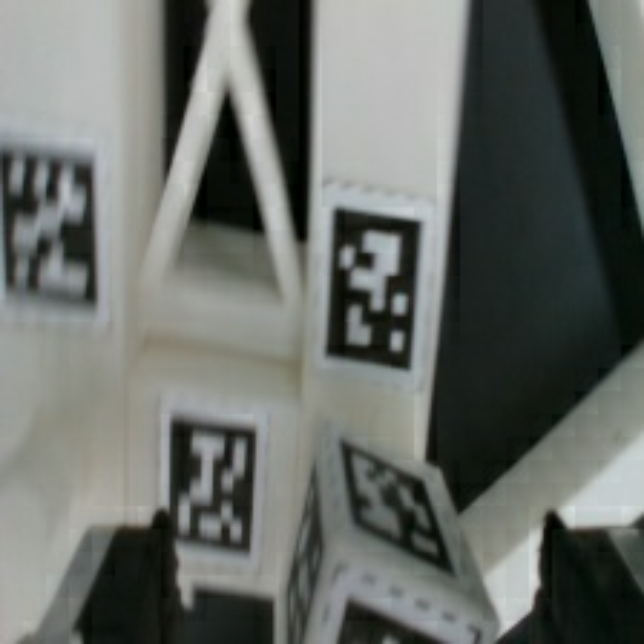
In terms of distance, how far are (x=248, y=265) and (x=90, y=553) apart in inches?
2.31

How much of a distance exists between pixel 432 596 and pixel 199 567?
0.061 m

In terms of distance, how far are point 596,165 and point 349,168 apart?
15.2 cm

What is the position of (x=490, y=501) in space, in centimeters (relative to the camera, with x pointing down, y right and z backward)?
(4.7, 7.4, -20.7)

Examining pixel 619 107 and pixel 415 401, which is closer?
pixel 415 401

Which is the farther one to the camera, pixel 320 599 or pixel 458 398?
pixel 458 398

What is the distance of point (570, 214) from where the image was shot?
20.1 cm

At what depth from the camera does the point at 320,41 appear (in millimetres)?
93

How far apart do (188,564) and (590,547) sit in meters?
0.086

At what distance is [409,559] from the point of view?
79 millimetres

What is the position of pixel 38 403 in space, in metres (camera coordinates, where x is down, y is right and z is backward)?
(0.011, -0.065, -0.103)

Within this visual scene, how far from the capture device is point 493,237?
0.202m

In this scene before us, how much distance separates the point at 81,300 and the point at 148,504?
0.031 meters

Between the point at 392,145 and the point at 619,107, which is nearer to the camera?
the point at 392,145

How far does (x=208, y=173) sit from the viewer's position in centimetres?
19.4

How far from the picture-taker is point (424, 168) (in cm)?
9.8

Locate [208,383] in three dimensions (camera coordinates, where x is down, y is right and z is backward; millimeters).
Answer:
(9, -28, -106)

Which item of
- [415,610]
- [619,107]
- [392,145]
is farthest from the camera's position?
[619,107]

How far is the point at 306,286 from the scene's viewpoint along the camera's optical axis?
0.363 ft

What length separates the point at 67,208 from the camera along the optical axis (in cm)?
9.7

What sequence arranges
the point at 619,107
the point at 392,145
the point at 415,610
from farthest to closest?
the point at 619,107 → the point at 392,145 → the point at 415,610

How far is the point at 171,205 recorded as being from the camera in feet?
0.350

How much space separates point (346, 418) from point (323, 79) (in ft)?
0.142
